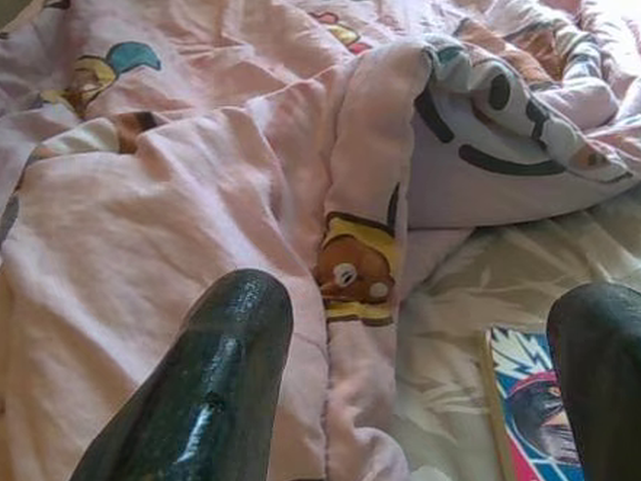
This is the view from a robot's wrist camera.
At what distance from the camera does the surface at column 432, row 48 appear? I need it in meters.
Roughly 0.304 m.
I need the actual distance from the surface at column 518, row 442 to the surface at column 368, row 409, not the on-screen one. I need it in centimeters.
My estimate is 7.3 cm.
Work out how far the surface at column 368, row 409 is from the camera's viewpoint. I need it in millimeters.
The surface at column 368, row 409 sits about 256 mm away.
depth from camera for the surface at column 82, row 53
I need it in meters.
The depth is 0.548 m.
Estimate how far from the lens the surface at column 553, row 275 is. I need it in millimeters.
I'd say 366 mm.
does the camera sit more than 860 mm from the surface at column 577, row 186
No.
